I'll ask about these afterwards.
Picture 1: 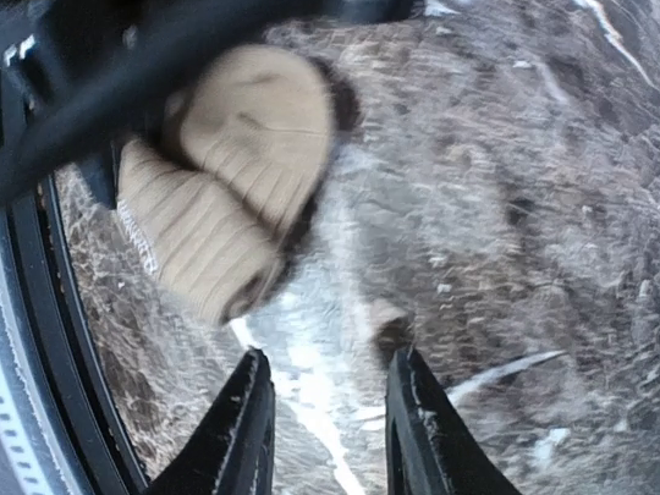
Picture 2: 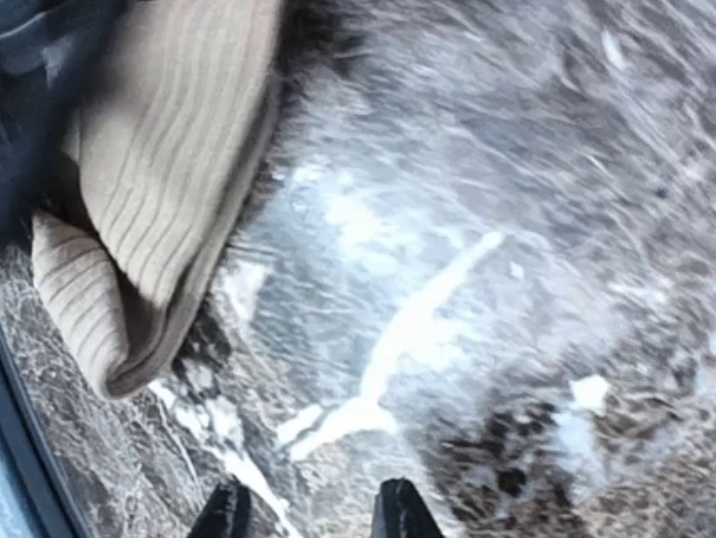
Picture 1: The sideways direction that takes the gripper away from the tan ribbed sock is right.
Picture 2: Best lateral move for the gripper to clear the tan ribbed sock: right.
